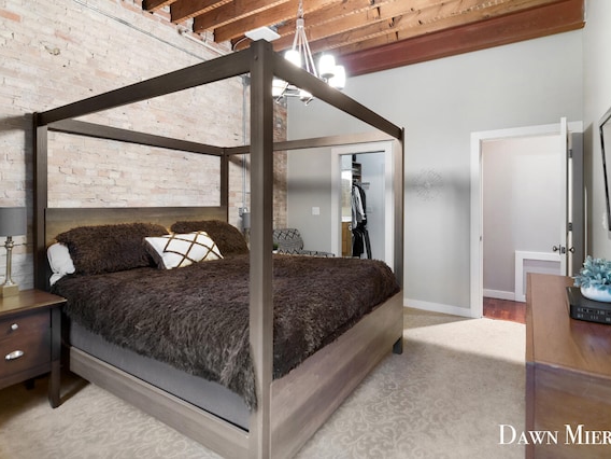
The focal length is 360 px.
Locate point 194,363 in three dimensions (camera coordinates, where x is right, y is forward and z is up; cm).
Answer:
(-49, 158, -58)

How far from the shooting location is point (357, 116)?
6.96 feet

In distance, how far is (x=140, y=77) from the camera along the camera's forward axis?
130 inches

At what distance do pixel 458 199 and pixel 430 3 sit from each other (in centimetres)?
193

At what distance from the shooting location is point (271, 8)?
3509 millimetres

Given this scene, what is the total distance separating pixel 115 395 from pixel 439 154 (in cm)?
374

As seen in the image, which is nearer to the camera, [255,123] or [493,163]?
[255,123]

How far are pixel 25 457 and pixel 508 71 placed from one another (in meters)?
4.73

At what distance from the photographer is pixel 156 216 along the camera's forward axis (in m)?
3.37

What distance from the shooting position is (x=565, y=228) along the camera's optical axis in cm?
273

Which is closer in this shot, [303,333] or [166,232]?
[303,333]

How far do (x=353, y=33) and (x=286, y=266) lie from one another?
9.16ft

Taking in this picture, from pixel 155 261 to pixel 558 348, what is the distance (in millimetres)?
2577

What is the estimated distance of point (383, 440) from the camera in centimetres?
184

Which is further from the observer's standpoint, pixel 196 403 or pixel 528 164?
pixel 528 164

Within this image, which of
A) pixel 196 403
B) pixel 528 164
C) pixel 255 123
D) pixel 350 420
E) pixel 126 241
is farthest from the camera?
pixel 528 164

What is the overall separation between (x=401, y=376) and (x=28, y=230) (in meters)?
2.85

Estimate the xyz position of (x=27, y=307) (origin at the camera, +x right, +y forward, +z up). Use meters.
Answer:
(-1.53, 1.98, -0.43)

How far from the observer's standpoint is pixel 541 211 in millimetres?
4570

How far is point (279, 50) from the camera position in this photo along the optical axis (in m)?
4.14

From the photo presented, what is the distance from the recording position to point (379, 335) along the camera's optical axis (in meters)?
2.55

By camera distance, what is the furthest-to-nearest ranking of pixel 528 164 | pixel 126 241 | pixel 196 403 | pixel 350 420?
pixel 528 164 > pixel 126 241 > pixel 350 420 > pixel 196 403

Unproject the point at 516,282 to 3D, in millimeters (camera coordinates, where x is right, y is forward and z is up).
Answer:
(2744, 4688, -690)
